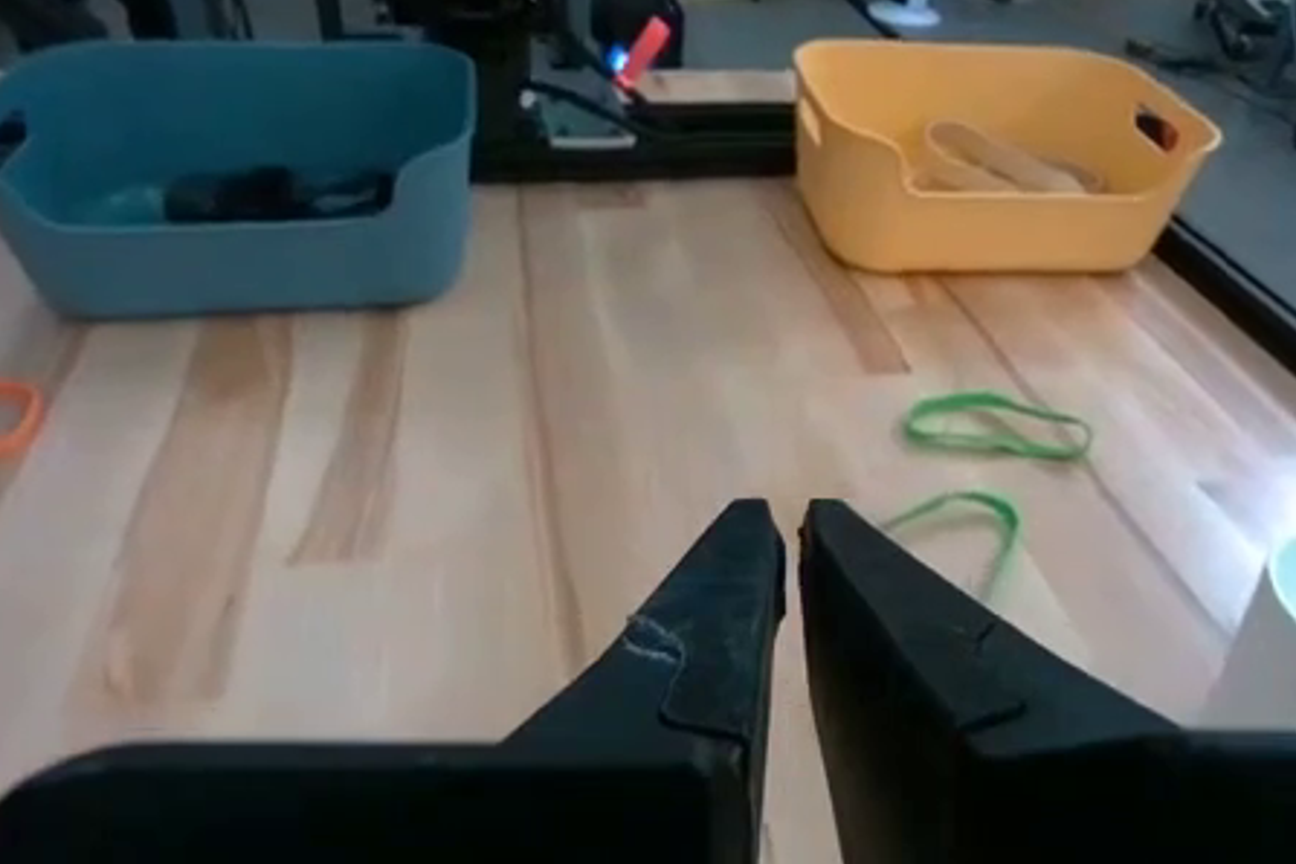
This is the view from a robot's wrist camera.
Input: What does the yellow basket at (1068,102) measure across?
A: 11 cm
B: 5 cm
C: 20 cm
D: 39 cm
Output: C
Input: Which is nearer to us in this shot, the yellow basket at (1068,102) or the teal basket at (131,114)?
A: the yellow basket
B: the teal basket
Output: B
